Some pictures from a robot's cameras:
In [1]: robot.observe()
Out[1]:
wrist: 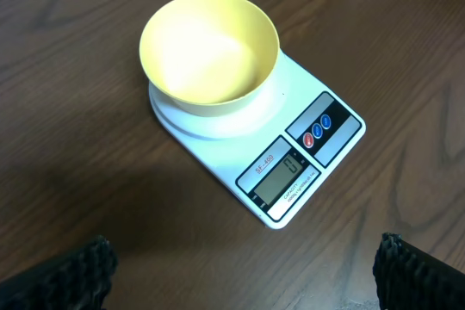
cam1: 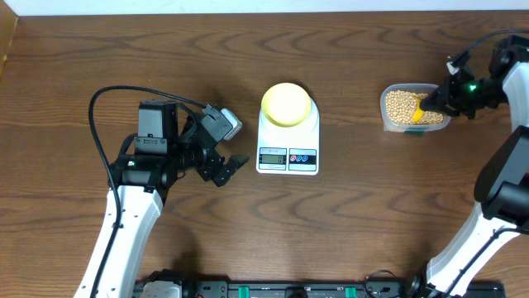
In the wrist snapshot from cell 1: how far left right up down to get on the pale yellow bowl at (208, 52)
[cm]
left by 3.9 / up by 4.1

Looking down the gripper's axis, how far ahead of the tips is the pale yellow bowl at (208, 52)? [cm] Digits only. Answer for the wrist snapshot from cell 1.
22.9

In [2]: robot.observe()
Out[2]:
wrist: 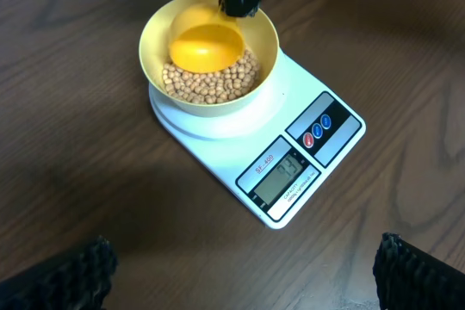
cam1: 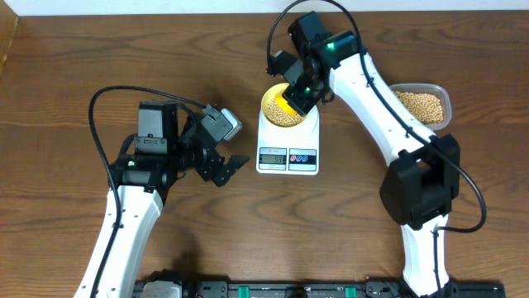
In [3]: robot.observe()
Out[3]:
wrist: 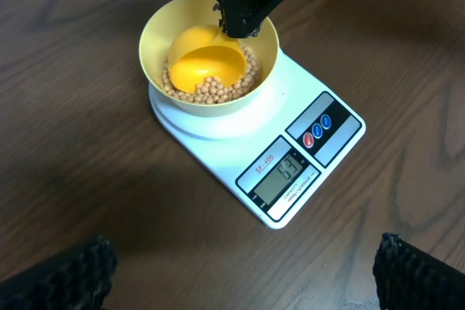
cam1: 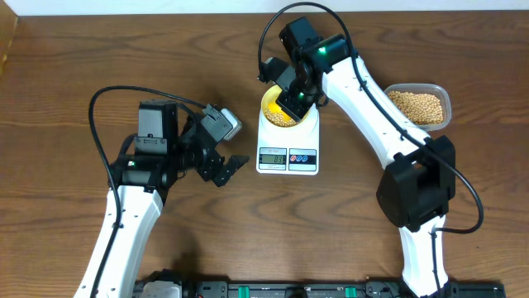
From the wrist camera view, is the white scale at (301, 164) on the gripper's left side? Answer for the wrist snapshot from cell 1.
No

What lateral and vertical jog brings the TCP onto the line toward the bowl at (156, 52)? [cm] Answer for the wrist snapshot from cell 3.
left by 8.5 / up by 4.4

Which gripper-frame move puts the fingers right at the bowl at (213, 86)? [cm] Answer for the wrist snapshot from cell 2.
left by 3.1 / up by 1.5 / forward by 19.2

